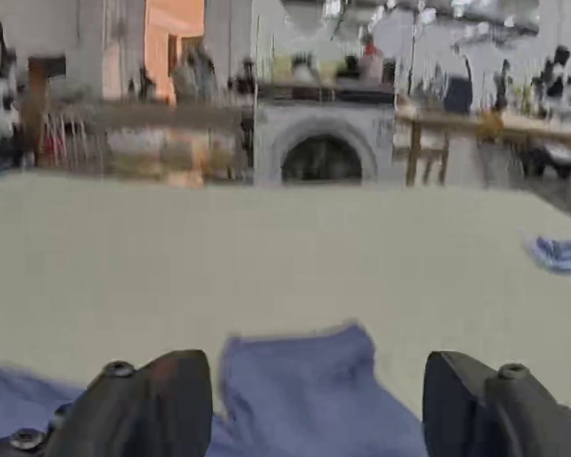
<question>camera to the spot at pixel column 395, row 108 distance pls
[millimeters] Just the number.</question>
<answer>1455</answer>
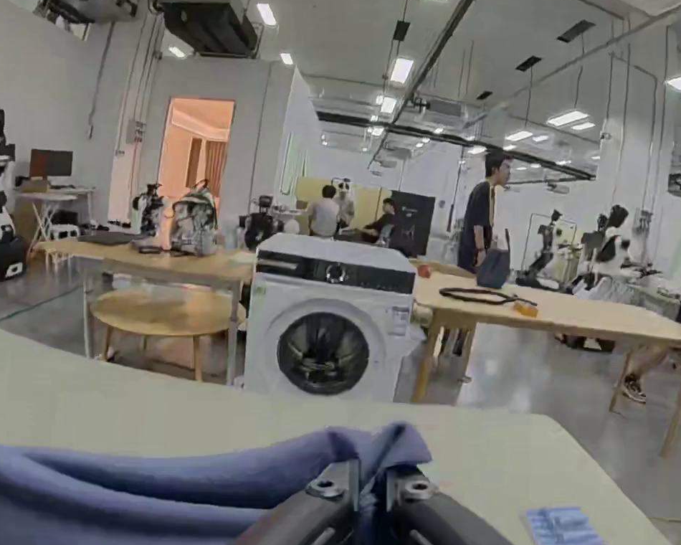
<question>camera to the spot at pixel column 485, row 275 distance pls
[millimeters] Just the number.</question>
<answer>2015</answer>
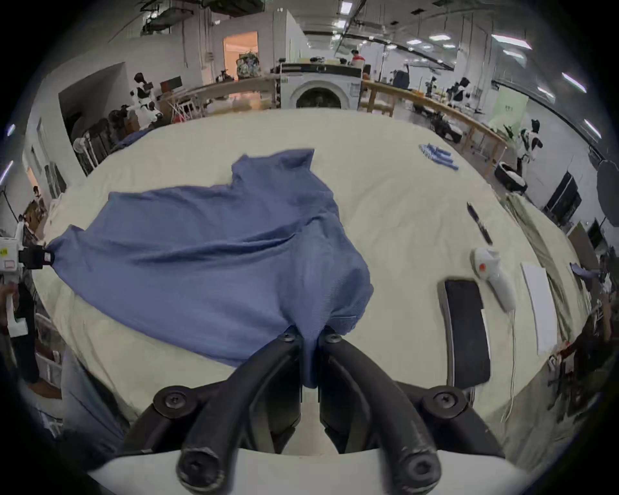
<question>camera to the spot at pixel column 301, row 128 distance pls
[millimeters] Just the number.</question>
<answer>544</answer>
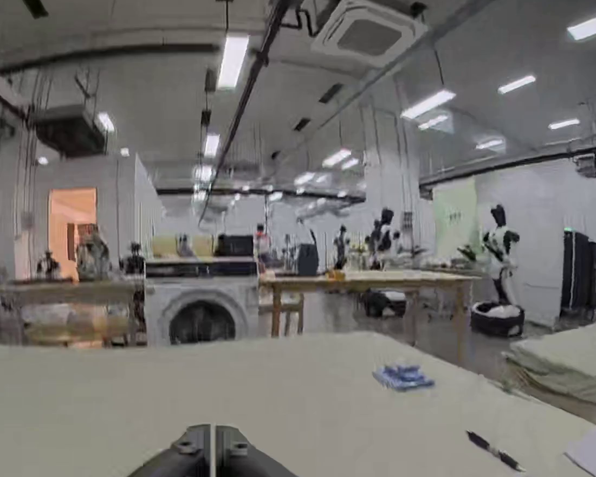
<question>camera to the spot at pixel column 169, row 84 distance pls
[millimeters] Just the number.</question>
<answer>6886</answer>
